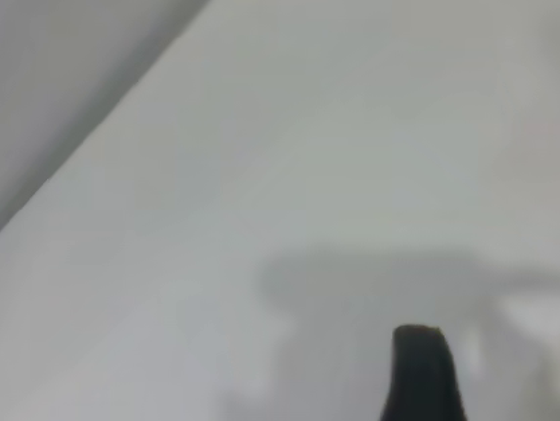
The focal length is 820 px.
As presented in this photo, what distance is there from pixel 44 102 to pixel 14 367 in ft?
0.43

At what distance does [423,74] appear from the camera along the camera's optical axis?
392mm

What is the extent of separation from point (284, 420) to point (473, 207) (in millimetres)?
131

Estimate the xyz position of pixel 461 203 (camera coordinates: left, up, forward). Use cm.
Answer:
(-8.4, 0.3, 37.9)

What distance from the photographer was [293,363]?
15.01 inches

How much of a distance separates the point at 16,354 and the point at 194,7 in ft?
0.63

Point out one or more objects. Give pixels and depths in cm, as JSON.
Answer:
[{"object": "grey wall", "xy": [11, 26], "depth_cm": 37.0}]

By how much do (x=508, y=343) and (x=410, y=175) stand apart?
8.8 centimetres

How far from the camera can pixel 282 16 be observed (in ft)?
1.34

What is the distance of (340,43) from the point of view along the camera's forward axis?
0.40 metres

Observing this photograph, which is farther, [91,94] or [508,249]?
[91,94]

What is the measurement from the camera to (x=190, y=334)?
392mm

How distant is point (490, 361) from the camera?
0.36 meters

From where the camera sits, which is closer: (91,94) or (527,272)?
(527,272)

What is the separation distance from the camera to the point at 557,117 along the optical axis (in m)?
0.38

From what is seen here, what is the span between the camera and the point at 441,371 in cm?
10.9

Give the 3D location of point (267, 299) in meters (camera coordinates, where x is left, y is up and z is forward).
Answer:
(0.006, -0.042, 0.388)
